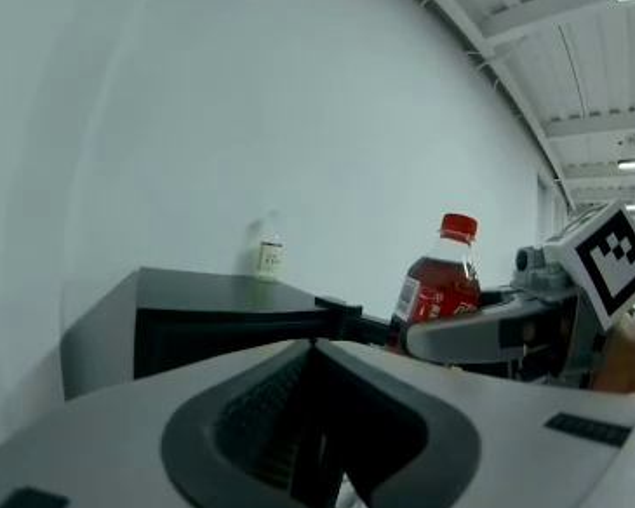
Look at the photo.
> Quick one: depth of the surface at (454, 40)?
About 147.0cm.
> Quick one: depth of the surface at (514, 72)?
About 187.0cm.
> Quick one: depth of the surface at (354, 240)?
About 102.3cm.
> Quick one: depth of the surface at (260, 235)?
About 79.7cm.
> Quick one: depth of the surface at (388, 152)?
About 109.5cm.
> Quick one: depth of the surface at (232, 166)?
About 71.6cm.
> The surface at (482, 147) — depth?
About 172.1cm.
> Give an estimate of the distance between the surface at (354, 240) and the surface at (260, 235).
About 39.2cm.
